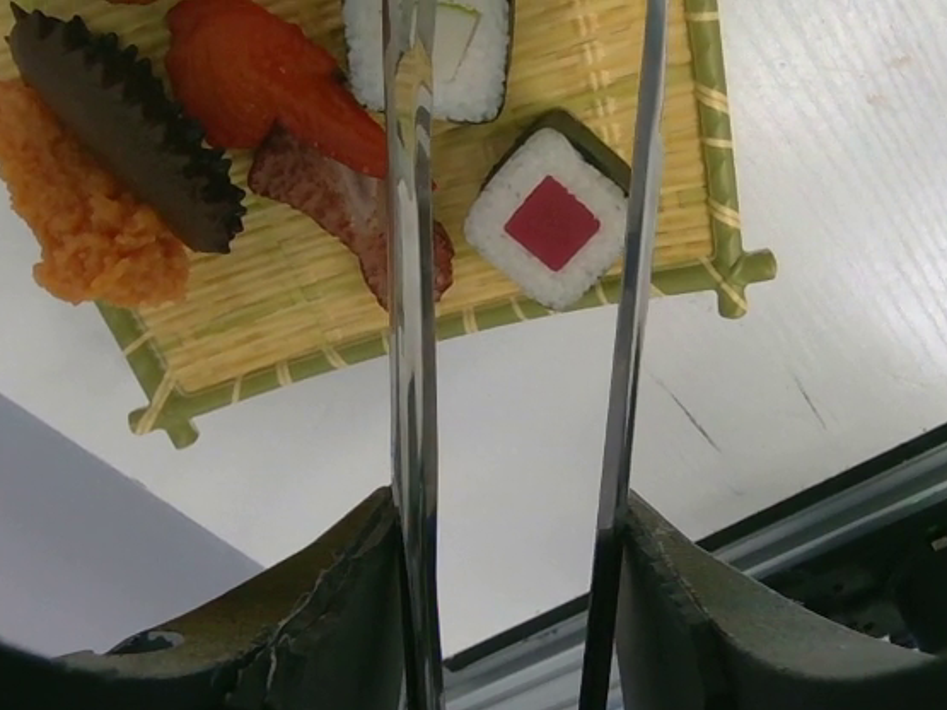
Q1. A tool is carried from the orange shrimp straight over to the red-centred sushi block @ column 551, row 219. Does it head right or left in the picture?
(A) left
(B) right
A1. B

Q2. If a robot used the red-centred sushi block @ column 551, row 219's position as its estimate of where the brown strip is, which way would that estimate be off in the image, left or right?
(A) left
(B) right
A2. B

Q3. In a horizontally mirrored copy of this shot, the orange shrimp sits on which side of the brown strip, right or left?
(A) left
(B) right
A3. B

